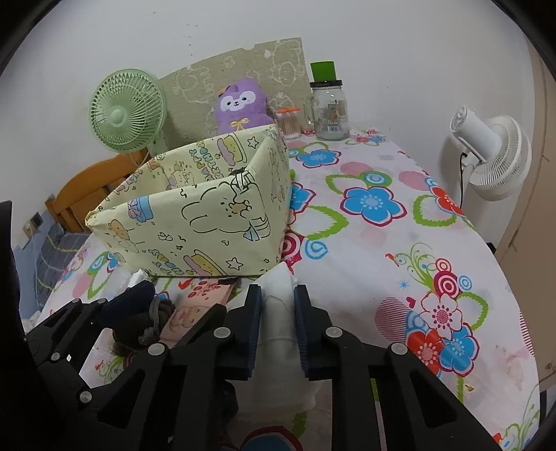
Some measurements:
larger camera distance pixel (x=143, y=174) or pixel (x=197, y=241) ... Pixel (x=143, y=174)
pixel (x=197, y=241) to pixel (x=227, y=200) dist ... 0.049 m
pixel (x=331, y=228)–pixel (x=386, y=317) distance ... 0.111 m
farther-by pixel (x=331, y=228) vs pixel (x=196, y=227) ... 0.070 m
